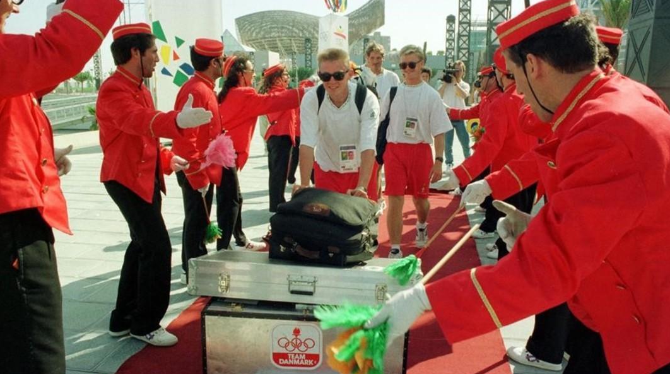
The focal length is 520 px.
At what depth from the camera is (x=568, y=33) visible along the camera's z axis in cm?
152

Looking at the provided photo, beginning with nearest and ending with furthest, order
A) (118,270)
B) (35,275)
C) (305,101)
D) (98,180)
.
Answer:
(35,275), (305,101), (118,270), (98,180)

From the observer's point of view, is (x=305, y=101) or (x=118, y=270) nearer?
(x=305, y=101)

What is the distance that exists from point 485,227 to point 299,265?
3806mm

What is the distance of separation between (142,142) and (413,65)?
9.24 feet

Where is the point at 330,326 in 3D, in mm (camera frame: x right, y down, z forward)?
(-11, 398, 1485)

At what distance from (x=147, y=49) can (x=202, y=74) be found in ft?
3.29

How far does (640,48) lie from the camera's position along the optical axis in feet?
21.7

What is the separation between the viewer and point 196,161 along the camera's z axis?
13.6 ft

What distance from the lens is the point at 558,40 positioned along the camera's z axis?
1.53 metres

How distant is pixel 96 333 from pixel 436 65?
188 ft

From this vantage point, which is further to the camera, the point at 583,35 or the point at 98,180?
the point at 98,180

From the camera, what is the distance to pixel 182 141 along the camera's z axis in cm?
415

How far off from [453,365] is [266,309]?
1310 mm

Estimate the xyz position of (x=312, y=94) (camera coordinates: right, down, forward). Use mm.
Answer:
(-173, -721, 4019)

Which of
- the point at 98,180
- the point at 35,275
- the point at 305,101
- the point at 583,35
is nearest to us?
the point at 583,35

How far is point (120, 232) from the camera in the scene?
235 inches

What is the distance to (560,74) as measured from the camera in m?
1.56

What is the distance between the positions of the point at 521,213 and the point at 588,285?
66 cm

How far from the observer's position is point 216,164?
4332 mm

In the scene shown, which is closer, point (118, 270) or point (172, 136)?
point (172, 136)

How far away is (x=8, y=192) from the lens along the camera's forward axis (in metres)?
1.76

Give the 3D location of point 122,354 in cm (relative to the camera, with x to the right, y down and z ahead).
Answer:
(-131, 103, 325)
